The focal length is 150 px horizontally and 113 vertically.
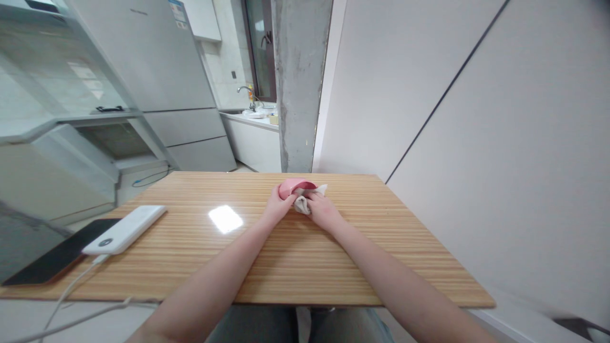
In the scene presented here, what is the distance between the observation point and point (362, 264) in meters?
0.283

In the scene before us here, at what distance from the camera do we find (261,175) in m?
0.600

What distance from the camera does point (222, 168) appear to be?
1.587 m

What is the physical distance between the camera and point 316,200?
1.247 ft

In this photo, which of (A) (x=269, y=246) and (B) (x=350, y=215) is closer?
(A) (x=269, y=246)

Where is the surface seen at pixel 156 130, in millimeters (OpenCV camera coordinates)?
(-1177, -428, 1079)

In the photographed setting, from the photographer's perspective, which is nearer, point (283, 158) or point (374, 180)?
point (374, 180)

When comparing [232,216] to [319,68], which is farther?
[319,68]

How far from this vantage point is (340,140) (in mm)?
670

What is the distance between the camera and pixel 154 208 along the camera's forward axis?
0.389 m

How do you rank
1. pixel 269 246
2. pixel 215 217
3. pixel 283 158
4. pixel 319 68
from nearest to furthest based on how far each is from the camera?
pixel 269 246 → pixel 215 217 → pixel 319 68 → pixel 283 158

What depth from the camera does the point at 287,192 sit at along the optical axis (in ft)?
1.227

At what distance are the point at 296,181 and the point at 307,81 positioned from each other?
0.516 metres

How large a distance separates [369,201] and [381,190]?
8.6cm

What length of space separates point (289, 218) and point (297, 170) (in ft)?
1.850

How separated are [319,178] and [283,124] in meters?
0.464

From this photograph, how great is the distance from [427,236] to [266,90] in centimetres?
222.7

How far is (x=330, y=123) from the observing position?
66.0 centimetres

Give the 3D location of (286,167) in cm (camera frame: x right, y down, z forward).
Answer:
(-13.3, -4.0, 101.1)

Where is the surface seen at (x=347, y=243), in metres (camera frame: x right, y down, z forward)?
(0.086, 0.191, 0.308)

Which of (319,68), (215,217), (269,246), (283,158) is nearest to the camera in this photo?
(269,246)

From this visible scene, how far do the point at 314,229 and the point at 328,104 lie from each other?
620 millimetres

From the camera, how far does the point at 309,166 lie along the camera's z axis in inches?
33.47
